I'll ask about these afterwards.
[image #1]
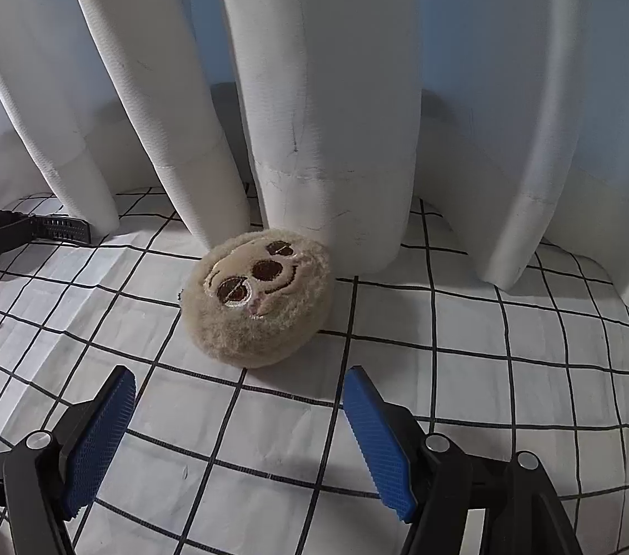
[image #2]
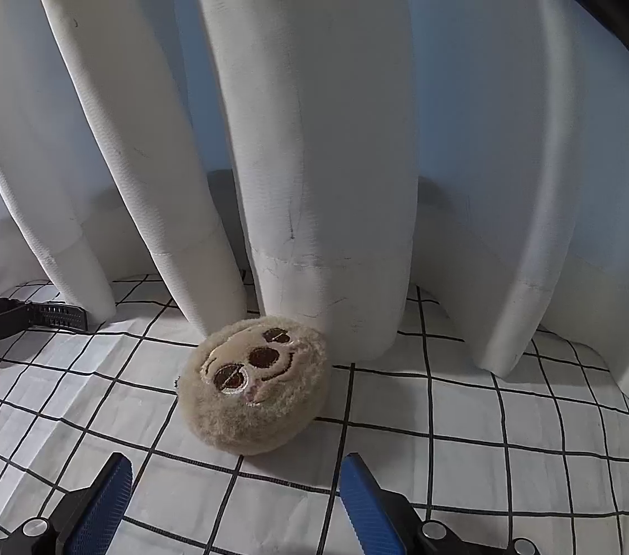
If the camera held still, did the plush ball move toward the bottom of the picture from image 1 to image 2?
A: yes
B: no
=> A: yes
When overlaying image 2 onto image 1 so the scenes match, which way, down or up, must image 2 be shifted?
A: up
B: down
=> A: up
